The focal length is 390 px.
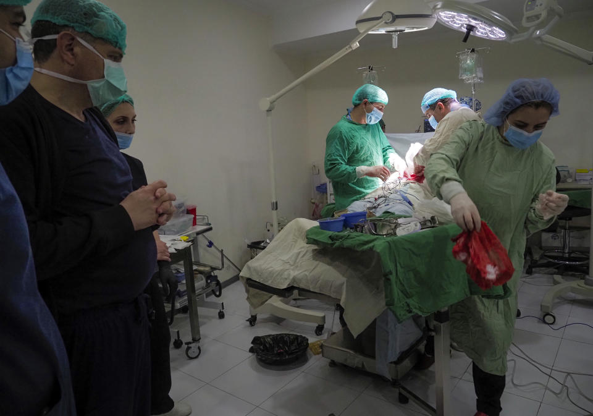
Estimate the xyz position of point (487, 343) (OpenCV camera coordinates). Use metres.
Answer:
(0.82, 0.58, 1.69)

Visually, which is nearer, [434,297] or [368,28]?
[434,297]

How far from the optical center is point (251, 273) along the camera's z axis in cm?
204

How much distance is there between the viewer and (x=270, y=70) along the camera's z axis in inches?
177

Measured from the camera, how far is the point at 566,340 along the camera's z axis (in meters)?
2.61

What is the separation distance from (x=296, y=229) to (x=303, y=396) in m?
0.92

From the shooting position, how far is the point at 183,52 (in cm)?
338

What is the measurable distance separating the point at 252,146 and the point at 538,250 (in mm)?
3250

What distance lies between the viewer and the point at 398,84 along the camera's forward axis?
470 centimetres

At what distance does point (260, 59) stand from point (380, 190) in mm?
2389

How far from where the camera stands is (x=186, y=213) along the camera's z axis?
3203mm

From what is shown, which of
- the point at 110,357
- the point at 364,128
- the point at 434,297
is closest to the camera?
the point at 110,357

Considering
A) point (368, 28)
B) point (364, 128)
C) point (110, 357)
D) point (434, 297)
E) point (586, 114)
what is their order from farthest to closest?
point (586, 114), point (364, 128), point (368, 28), point (434, 297), point (110, 357)

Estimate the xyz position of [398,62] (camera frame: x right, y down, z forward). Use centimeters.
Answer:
(121, -171, 466)

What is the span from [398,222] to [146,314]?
1.12 metres

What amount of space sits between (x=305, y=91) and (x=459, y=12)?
3765 millimetres

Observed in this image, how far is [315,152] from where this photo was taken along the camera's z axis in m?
5.33

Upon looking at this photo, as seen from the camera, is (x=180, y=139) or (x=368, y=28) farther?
(x=180, y=139)

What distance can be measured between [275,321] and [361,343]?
1.02 m

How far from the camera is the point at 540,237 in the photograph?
4336 millimetres

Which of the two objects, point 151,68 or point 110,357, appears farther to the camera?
point 151,68

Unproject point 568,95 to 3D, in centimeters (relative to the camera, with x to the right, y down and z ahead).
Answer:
(274, -113, 397)

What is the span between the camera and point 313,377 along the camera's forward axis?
2342 mm
